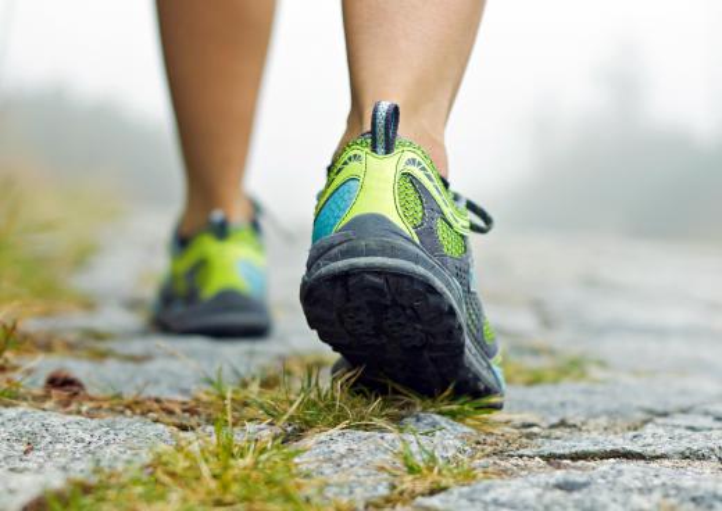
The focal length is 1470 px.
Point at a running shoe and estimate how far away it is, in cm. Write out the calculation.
Location: (400, 268)
Edges: (358, 138), (439, 393)
Size in the image = sqrt((439 - 358)^2 + (393 - 138)^2) = 268 px
Physical size: about 14.0 cm
Distance from the camera = focal length * physical size / size in the image = 1470 * 14.0 / 268 = 76.8 cm
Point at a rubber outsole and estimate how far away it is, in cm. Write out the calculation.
Location: (396, 327)
Edges: (307, 275), (500, 390)
Size in the image = sqrt((500 - 307)^2 + (390 - 275)^2) = 225 px
Physical size: about 11.5 cm
Distance from the camera = focal length * physical size / size in the image = 1470 * 11.5 / 225 = 75.1 cm
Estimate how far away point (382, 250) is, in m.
0.739
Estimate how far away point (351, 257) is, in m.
0.738
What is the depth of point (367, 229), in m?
0.751
